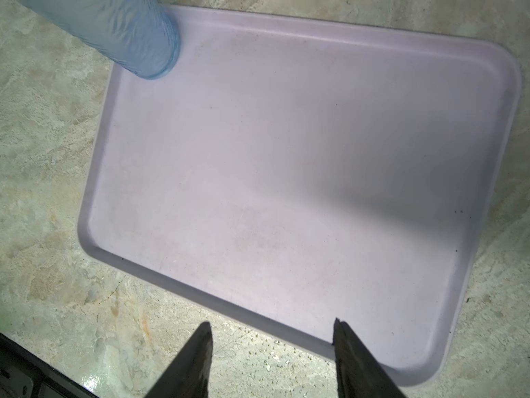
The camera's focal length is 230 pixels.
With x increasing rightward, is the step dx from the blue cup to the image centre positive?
yes
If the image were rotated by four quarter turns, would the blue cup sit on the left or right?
left
